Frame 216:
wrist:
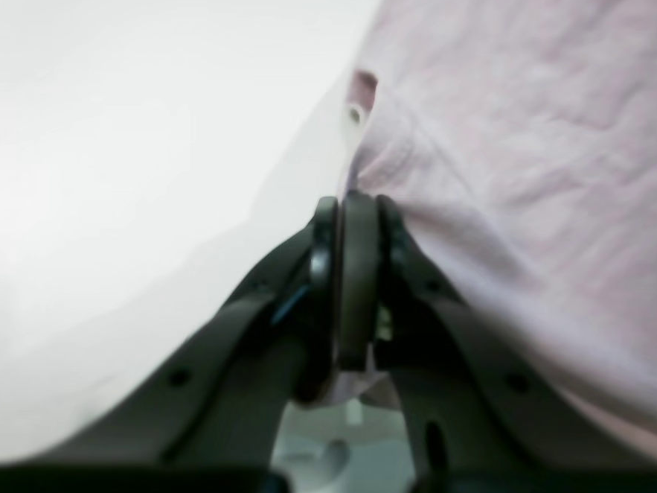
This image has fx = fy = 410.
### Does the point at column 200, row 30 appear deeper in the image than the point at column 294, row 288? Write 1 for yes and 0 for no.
1

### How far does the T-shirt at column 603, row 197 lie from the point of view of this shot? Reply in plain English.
The depth of the T-shirt at column 603, row 197 is 14.9cm.

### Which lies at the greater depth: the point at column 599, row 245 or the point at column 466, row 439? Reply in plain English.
Between the point at column 599, row 245 and the point at column 466, row 439, the object deeper in the scene is the point at column 599, row 245.

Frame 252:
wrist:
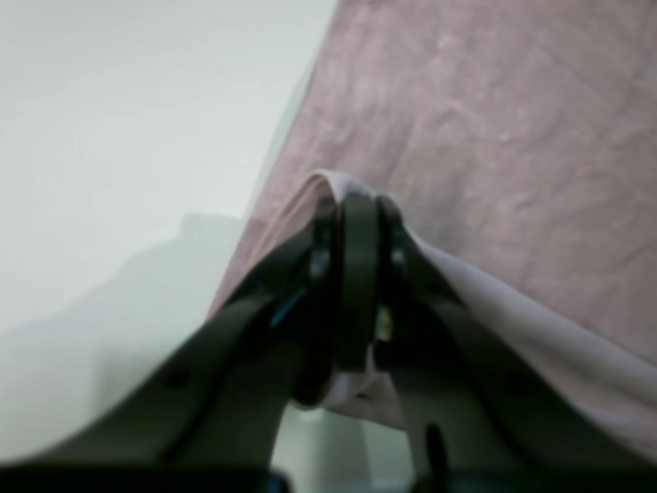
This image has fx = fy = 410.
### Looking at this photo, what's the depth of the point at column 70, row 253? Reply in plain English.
The depth at the point at column 70, row 253 is 15.5cm.

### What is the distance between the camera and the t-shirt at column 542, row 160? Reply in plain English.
The t-shirt at column 542, row 160 appears at a camera distance of 23.7cm.

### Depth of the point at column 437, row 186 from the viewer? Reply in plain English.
Seen from the camera, the point at column 437, row 186 lies at a depth of 20.8cm.

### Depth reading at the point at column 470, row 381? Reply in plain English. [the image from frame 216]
The distance between the lens and the point at column 470, row 381 is 6.3cm.

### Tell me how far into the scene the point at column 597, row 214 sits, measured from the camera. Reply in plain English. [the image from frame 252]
The estimated depth of the point at column 597, row 214 from the camera is 24.7cm.

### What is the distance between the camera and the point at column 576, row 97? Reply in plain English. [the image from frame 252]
The depth at the point at column 576, row 97 is 25.3cm.

